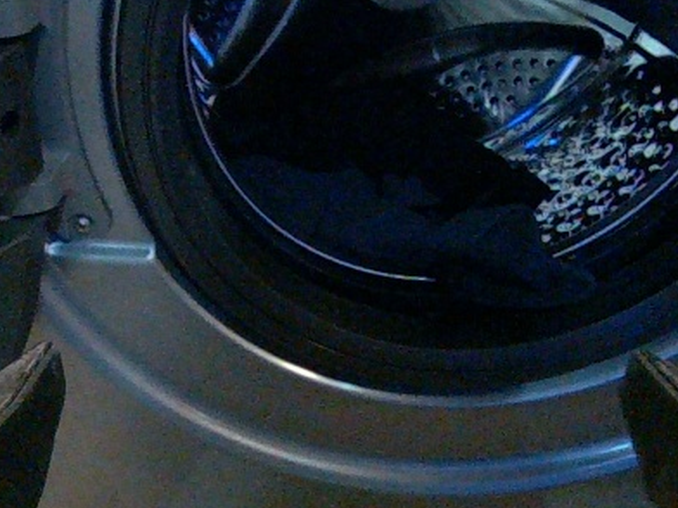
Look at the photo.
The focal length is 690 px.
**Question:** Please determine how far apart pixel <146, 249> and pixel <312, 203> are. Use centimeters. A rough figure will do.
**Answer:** ~19 cm

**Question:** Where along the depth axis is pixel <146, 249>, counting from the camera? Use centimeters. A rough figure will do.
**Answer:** That's 36 cm.

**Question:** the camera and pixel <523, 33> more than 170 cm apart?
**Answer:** No.

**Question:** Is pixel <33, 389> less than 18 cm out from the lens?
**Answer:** Yes.

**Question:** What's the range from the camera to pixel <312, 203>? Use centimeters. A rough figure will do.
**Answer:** It's about 52 cm away.

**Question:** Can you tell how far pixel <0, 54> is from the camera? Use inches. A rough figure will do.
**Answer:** Depth: 10 in.

